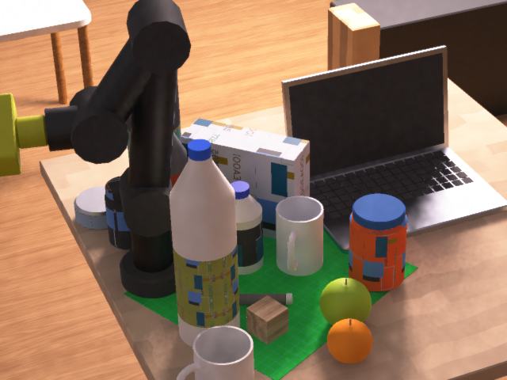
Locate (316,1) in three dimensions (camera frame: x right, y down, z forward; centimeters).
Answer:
(22.6, -67.6, 438.6)

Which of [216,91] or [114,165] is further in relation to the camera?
[216,91]

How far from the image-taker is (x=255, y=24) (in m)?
4.240

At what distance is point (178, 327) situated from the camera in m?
1.764

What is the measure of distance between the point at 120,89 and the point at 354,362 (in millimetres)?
490

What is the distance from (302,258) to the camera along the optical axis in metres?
1.839

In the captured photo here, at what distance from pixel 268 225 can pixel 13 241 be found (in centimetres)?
141.5

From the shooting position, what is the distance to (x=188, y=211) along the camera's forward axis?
159.4 cm

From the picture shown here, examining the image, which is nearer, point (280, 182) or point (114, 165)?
point (280, 182)

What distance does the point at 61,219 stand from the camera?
3.265 meters

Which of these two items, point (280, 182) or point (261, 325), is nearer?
point (261, 325)

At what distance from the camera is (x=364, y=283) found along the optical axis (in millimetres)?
1810

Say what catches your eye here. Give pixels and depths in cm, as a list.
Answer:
- bottle [204,245]: 162.0 cm
- laptop [385,143]: 208.7 cm

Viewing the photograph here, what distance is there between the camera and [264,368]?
5.524 feet

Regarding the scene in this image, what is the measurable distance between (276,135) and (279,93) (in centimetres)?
192.6

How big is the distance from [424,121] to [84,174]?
595 mm

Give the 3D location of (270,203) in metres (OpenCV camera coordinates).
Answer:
(0.027, 0.022, 1.906)

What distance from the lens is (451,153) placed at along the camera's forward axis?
6.953 feet
